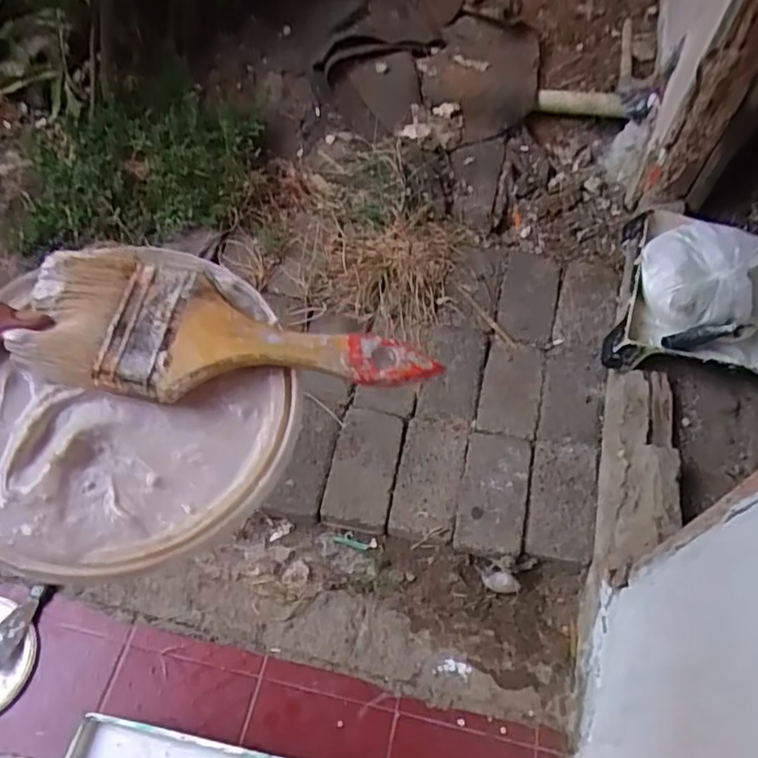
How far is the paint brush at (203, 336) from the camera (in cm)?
32.5
